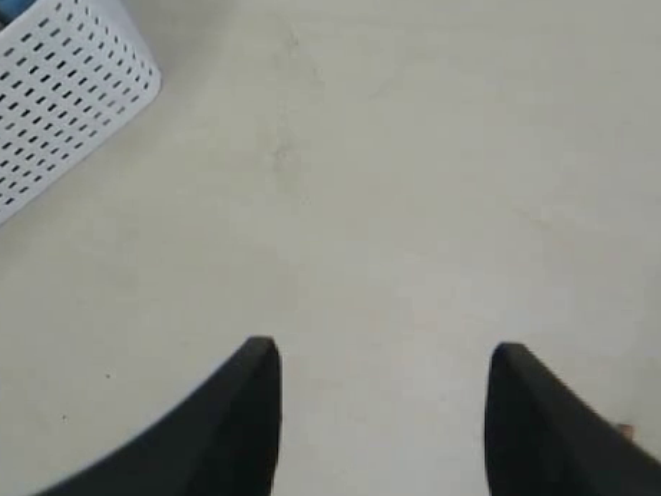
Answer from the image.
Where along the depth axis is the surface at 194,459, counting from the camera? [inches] The camera is 3.1 in from the surface at 194,459.
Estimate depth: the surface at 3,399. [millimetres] Close to 356 mm.
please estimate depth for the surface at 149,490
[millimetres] The depth is 72 mm.
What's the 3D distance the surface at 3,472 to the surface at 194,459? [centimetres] Around 30.7 cm.
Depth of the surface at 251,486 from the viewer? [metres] I'd say 0.100 m.
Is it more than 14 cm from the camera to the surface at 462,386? yes
